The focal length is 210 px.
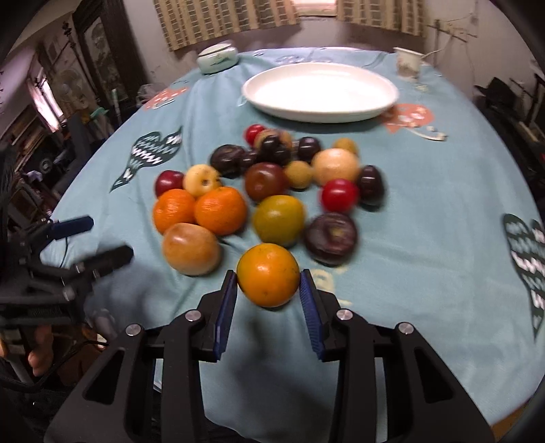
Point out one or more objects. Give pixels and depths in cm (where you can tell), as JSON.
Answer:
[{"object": "paper cup", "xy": [407, 63]}, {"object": "tan fruit", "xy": [191, 248], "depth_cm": 14.0}, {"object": "white oval plate", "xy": [320, 117], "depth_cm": 22.5}, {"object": "lidded white bowl", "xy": [218, 57], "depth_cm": 48.8}, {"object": "small orange fruit", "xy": [267, 274], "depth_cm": 10.9}]

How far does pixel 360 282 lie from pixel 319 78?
0.395m

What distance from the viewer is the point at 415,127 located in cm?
23.0

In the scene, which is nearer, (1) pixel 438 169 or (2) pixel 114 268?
(2) pixel 114 268

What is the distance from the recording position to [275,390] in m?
0.105

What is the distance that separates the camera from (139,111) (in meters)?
0.465

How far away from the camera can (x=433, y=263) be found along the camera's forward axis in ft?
0.429

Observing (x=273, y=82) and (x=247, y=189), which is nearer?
(x=247, y=189)

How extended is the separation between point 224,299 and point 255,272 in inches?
1.05

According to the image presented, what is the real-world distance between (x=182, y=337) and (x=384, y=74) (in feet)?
1.938

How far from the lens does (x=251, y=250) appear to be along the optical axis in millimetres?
124

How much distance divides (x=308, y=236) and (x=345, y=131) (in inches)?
6.62

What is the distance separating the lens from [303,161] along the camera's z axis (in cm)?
21.1

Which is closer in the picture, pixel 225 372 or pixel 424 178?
pixel 225 372

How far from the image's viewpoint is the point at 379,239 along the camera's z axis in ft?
0.507

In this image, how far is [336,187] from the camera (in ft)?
0.527

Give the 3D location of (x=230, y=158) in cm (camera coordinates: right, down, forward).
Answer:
(-4.2, -6.7, 21.0)

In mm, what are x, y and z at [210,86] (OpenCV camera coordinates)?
(-151, -345, 435)
